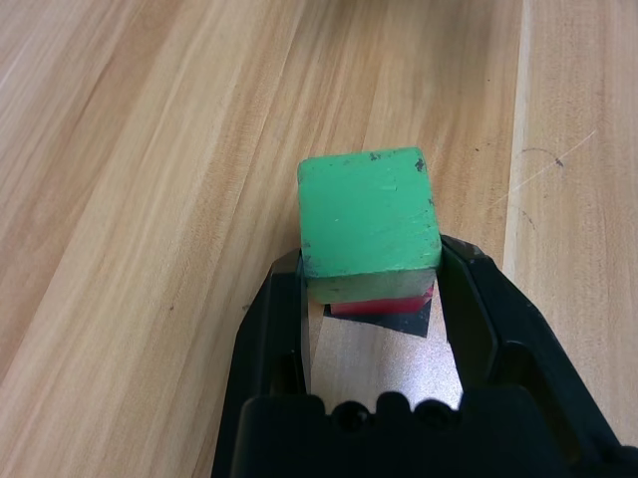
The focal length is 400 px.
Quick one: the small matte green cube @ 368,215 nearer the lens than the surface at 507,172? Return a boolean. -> true
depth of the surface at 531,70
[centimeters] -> 23.3 centimeters from the camera.
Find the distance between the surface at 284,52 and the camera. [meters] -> It's 0.243 meters away.
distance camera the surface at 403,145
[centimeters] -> Roughly 21.9 centimeters.
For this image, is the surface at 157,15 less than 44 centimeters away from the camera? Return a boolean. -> true
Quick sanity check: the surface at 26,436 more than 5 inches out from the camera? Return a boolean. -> true
